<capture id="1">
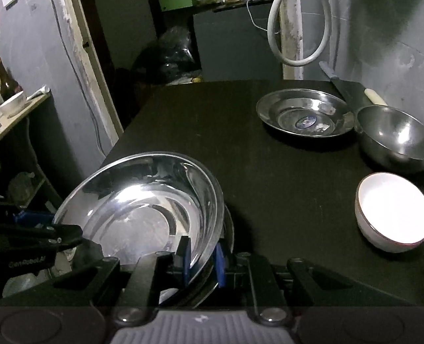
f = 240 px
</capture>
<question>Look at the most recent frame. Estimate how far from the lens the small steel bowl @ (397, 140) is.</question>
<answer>26.2 centimetres</answer>
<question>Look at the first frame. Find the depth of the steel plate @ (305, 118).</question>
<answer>36.5 centimetres</answer>
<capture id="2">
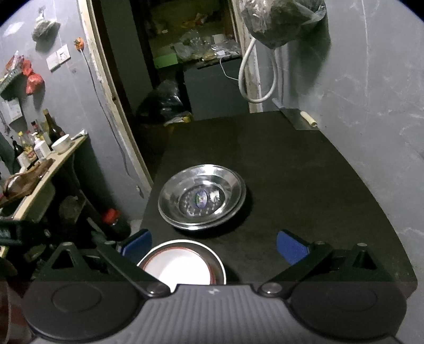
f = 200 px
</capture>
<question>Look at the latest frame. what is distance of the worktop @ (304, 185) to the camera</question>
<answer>36.9 centimetres</answer>
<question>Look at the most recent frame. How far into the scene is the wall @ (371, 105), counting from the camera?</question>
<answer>26.6 centimetres</answer>
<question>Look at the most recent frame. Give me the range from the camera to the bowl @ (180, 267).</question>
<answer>22.2 centimetres</answer>
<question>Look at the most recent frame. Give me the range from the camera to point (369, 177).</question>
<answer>31.9 centimetres</answer>
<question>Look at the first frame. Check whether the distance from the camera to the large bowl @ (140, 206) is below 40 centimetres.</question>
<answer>yes</answer>
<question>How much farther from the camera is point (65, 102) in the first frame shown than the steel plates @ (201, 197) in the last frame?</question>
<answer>47.7 centimetres</answer>
